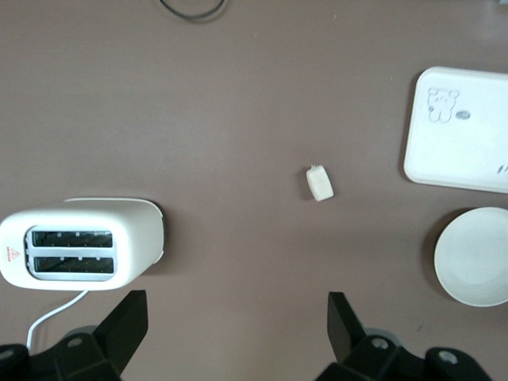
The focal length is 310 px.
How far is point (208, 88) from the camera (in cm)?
60.3
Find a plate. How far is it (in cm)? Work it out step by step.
Location: (471, 248)
Endpoints: (471, 210), (471, 305)
Apparent size = 305 − 210 = 95 px
Real size ≈ 19.2 cm
Depth = focal length × real size / apparent size = 310 × 19.2 / 95 = 62.7 cm
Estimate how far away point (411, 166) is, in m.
0.60
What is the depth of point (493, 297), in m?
0.62
